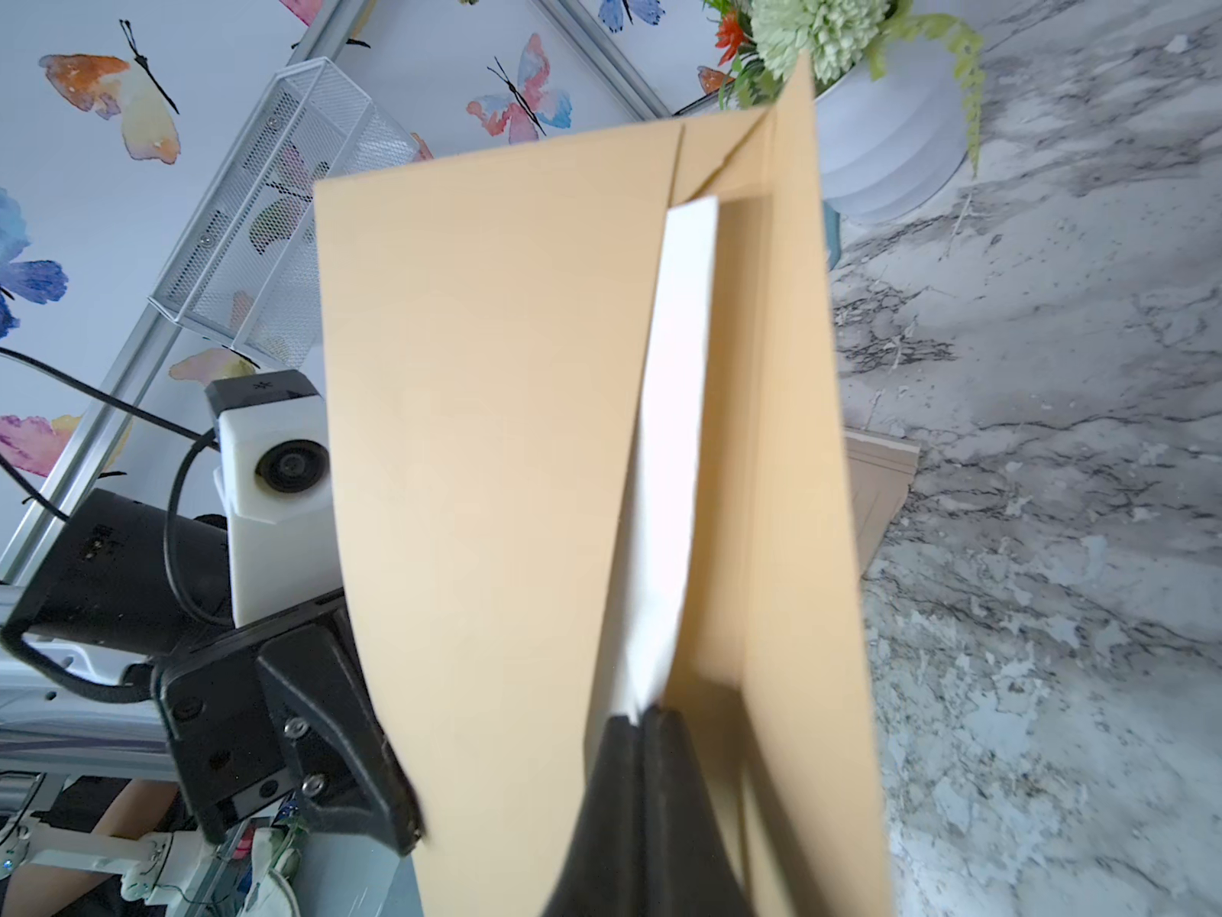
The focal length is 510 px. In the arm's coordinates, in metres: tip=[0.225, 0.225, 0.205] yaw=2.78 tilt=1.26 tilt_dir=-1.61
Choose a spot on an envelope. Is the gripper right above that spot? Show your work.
Envelope: pixel (490, 256)
Where the gripper would land: (983, 828)
Offset right in the image ~ 0.017 m, after correcting for the viewing angle (in raw pixels, the point is left of the landing spot)
Offset up in the image ~ 0.068 m
Image right, in the arm's axes = (cos(yaw), sin(yaw)) = (cos(2.78), sin(2.78)) = (-0.935, 0.354)
Image up, in the arm's axes = (-sin(yaw), cos(yaw)) = (-0.354, -0.935)
Move = offset right * image right + offset up * image up = 0.017 * (-0.935, 0.354) + 0.068 * (-0.354, -0.935) = (-0.040, -0.058) m
New position = tip + move = (0.225, 0.225) + (-0.040, -0.058) = (0.185, 0.167) m
Length of the move = sqrt((-0.040)**2 + (-0.058)**2) = 0.070 m
Lined up (within 0.02 m)? 0.070 >= 0.02, so no
